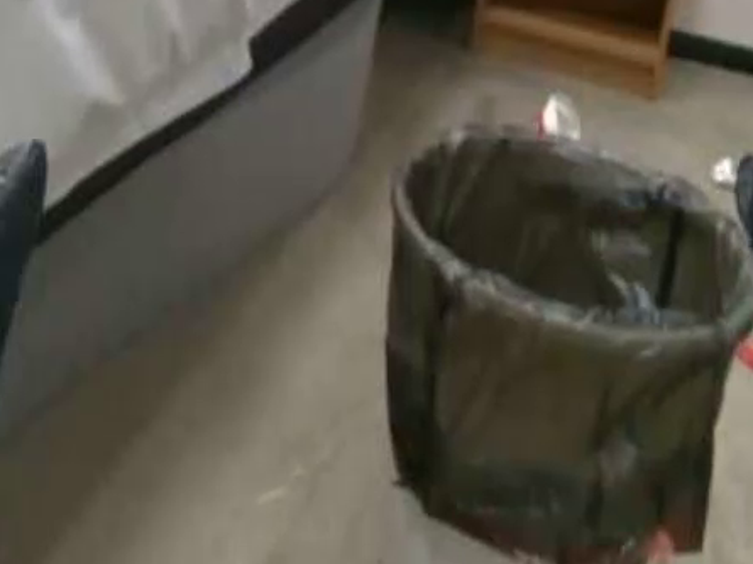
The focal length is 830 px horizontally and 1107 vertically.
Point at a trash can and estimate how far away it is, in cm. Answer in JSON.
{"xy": [544, 231], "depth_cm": 68.7}
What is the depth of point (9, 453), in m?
0.722
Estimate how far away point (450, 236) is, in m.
0.674
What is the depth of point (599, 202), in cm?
66.1
